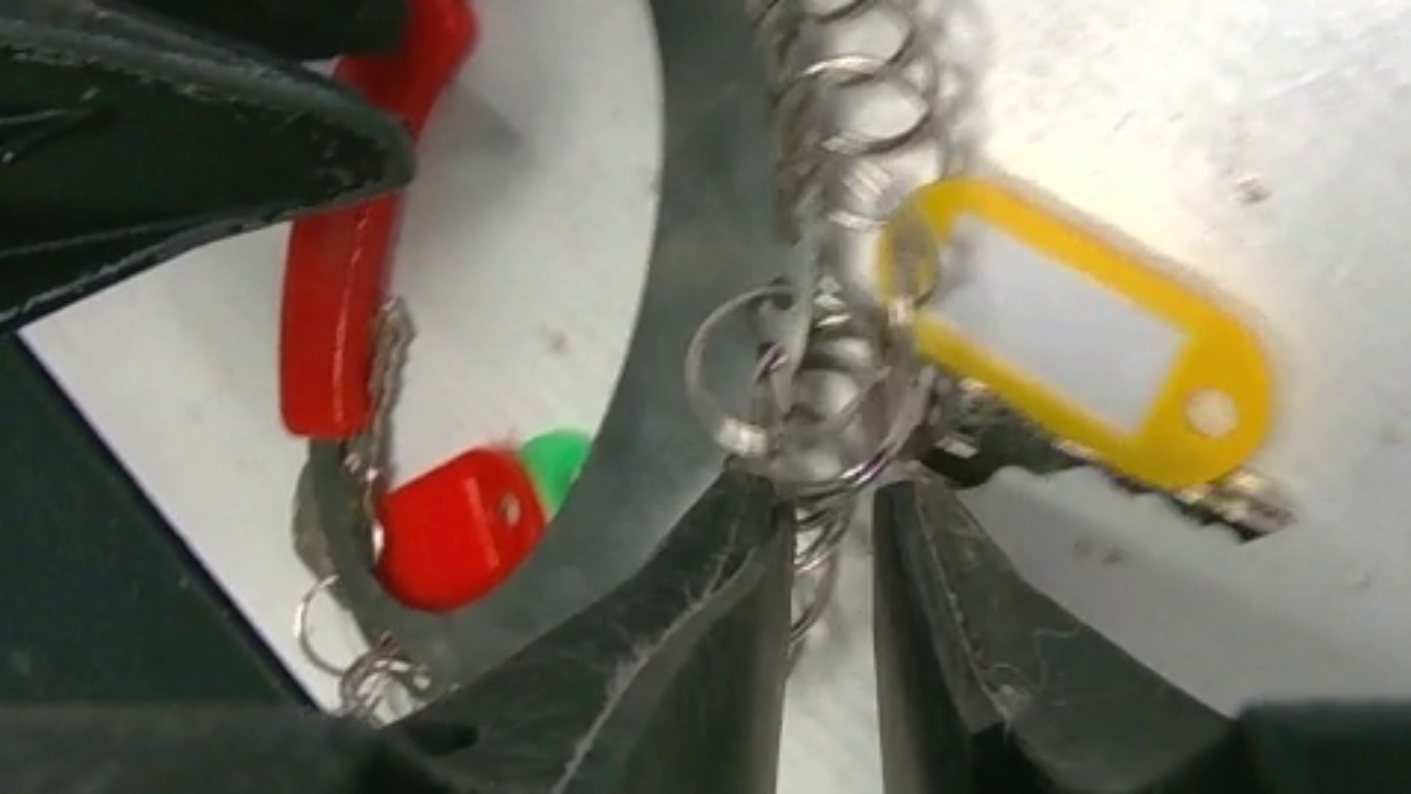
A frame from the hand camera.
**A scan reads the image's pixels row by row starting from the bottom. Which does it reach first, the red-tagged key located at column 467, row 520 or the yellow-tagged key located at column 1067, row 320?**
the red-tagged key

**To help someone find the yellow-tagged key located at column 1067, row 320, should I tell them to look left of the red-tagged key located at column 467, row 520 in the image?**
no

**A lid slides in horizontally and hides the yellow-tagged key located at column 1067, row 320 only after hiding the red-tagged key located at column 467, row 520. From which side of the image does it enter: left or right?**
left

